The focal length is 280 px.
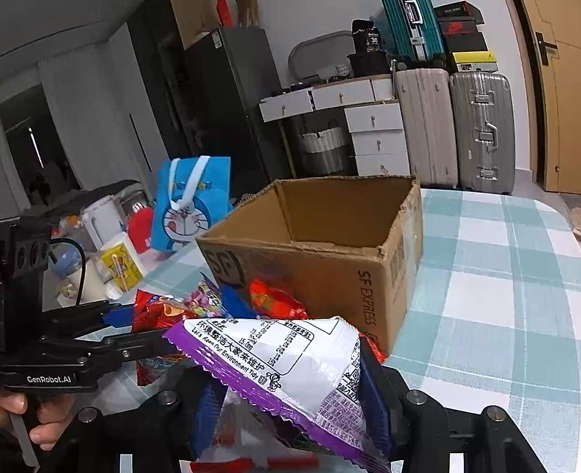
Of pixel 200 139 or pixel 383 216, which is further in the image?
pixel 200 139

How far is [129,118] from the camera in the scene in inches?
120.09

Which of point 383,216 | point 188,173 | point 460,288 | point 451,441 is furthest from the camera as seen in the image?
point 188,173

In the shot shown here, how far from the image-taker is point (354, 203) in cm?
36.5

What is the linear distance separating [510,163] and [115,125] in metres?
4.071

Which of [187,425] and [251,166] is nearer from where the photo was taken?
[187,425]

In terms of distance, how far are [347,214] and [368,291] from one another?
0.189 metres

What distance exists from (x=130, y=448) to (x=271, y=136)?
2.401 metres

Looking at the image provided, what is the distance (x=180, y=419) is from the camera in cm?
6.4

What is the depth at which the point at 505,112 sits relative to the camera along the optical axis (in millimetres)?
1149

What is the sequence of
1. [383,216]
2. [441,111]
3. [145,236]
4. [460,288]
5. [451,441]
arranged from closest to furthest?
[451,441], [460,288], [383,216], [145,236], [441,111]

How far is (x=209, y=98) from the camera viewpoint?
220.8 cm

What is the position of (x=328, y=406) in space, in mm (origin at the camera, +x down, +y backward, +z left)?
(56, -81, -13)

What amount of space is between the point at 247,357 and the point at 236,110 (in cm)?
233.8

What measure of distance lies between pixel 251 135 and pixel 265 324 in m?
2.266

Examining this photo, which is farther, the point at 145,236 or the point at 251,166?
the point at 251,166

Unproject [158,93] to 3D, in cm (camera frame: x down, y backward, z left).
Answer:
(-162.1, -258.1, 143.2)

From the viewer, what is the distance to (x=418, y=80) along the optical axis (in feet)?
4.481

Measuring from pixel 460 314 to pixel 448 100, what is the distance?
1.588 m

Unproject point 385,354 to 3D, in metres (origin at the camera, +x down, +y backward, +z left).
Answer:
(0.106, -0.233, -0.088)

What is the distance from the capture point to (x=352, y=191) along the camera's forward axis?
358 millimetres

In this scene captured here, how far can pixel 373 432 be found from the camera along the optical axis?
0.071 metres

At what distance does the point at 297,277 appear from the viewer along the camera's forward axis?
0.243 metres
